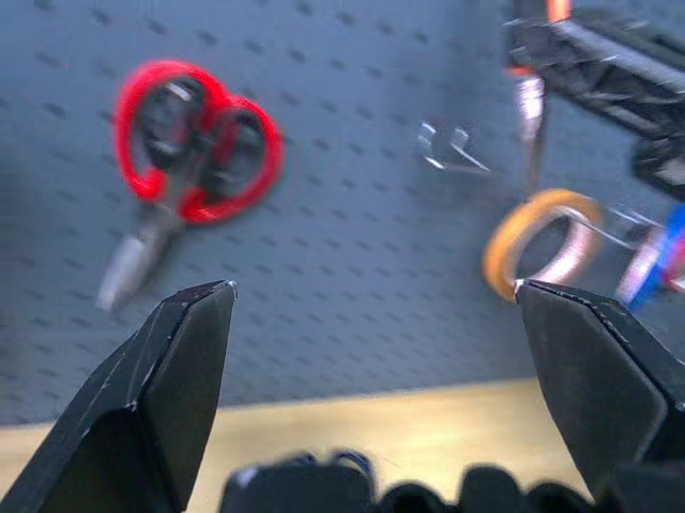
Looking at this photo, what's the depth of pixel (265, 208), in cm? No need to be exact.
28 cm
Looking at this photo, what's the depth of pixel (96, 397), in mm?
62 mm
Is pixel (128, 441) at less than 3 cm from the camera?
No
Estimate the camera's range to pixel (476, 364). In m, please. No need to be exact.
0.45 m
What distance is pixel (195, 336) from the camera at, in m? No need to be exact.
0.08 m
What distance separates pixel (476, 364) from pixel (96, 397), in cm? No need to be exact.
44 cm
